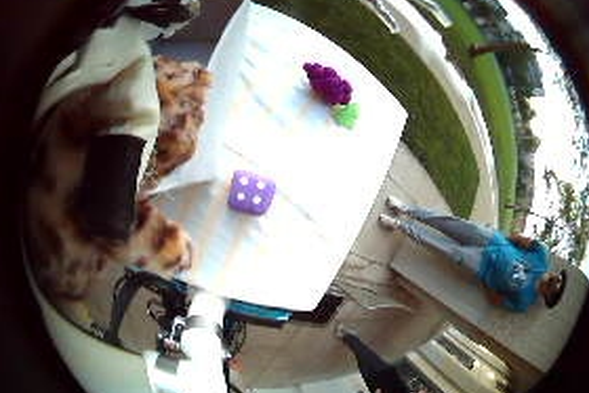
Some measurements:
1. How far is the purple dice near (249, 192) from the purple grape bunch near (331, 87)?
270 mm
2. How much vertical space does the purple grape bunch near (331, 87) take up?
60 mm
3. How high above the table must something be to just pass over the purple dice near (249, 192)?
73 mm
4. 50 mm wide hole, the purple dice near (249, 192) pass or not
No
